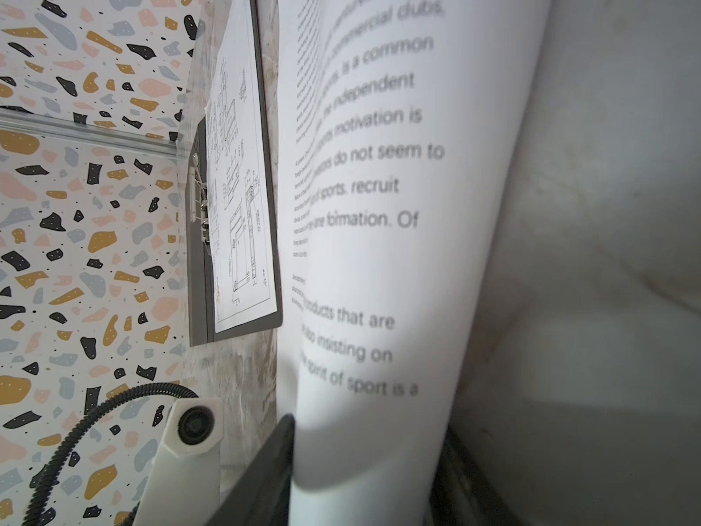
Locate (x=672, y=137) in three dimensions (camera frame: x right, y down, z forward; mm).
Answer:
(58, -21, 50)

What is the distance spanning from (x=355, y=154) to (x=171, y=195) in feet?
3.065

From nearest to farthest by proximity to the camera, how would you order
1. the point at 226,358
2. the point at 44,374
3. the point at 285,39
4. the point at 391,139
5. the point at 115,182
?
the point at 391,139
the point at 285,39
the point at 226,358
the point at 44,374
the point at 115,182

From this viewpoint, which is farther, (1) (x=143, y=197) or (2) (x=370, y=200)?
(1) (x=143, y=197)

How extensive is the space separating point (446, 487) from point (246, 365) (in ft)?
0.775

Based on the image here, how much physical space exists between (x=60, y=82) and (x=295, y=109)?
0.761 metres

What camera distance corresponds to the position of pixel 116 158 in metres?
0.785

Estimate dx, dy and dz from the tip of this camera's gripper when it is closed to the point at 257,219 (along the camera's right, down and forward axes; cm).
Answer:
(-7.6, -8.2, 14.2)

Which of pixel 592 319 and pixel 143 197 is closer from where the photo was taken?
pixel 592 319

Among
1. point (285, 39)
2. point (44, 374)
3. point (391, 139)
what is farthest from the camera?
point (44, 374)

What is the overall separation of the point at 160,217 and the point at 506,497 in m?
0.938

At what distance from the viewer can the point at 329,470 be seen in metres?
0.066

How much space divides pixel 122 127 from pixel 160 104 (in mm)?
141

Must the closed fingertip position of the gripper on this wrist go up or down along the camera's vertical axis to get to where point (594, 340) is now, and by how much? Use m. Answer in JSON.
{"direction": "up", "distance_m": 0.034}

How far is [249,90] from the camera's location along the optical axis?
0.837 feet

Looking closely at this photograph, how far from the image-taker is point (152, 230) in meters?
0.799

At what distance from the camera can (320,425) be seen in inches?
2.60

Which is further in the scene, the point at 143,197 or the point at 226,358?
the point at 143,197

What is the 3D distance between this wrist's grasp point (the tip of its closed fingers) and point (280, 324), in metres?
0.118

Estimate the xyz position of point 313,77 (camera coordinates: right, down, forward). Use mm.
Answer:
(-18, -88, 148)

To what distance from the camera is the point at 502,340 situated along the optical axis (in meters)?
0.076

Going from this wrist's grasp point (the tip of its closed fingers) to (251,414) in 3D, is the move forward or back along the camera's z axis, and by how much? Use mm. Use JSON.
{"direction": "forward", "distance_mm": 164}

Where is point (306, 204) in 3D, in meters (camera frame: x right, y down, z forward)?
(-0.023, -0.029, 0.158)

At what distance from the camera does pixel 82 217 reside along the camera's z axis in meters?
0.730

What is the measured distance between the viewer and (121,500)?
0.673 m

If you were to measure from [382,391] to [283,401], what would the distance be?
15.9 centimetres

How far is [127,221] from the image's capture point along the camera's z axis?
77.5 cm
